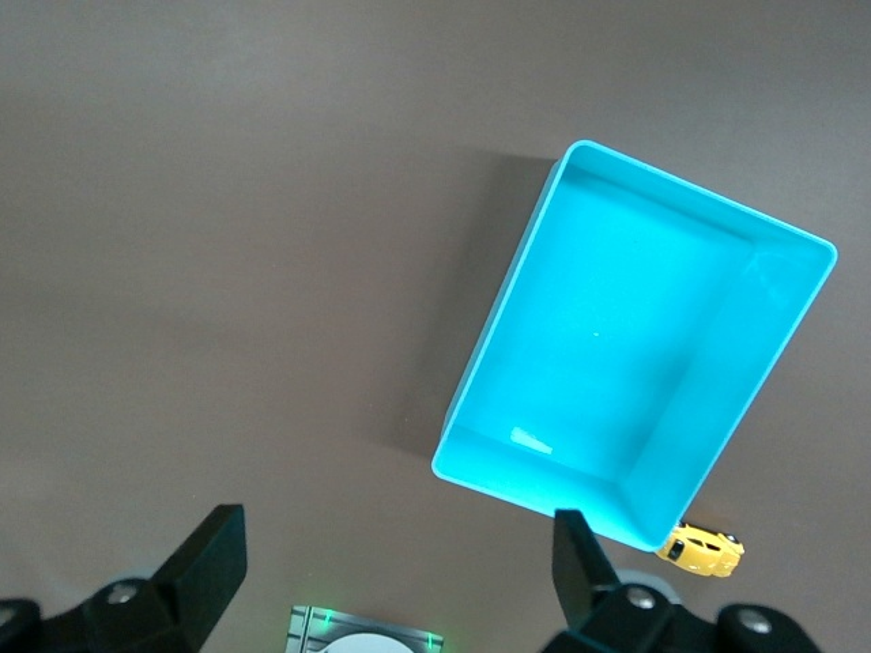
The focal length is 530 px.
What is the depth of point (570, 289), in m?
0.54
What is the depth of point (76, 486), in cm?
62.9
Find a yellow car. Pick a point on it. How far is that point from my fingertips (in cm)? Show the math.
Where the fingertips would meet: at (403, 520), depth ~ 16.4 cm
Yellow car: at (702, 551), depth ~ 58.7 cm
Forward = object depth - fingertip depth = 58.7 - 16.4 = 42.3 cm
Right of the fingertips ~ 30.8 cm
Down from the fingertips ~ 19.1 cm
Total distance = sqrt(forward**2 + right**2 + down**2) = sqrt(42.3**2 + 30.8**2 + 19.1**2) = 55.7 cm
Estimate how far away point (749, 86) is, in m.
0.48
